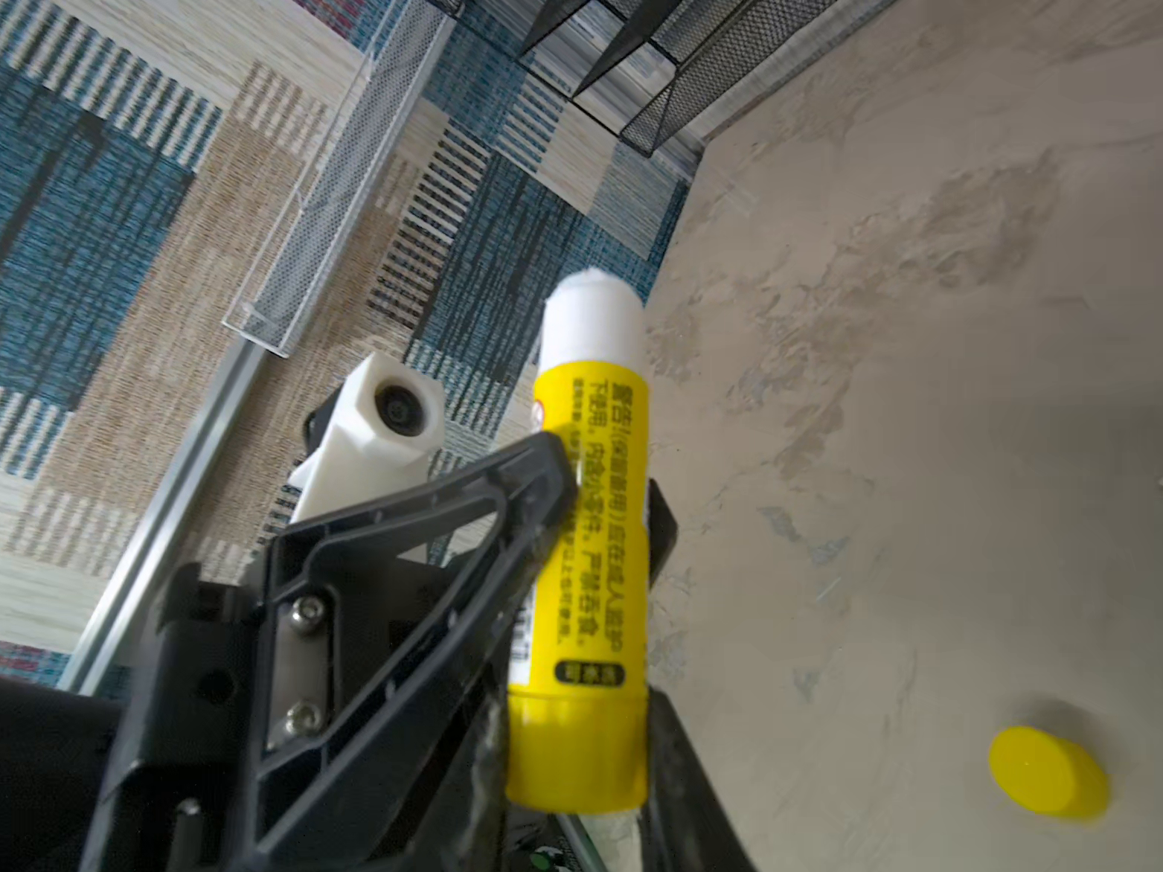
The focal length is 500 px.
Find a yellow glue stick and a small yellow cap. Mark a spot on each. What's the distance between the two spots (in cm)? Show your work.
Yellow glue stick: pixel (580, 630), depth ≈ 8.2 cm
Small yellow cap: pixel (1046, 770), depth ≈ 17.1 cm
Difference across the image ≈ 17.7 cm
Depth difference = 17.1 − 8.2 = 8.9 cm
Straight-line distance = √(difference across the image² + depth difference²) = √(17.7² + 8.9²) = 19.8 cm
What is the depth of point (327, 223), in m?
0.542
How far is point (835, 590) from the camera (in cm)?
28.6
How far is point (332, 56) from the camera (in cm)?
56.4
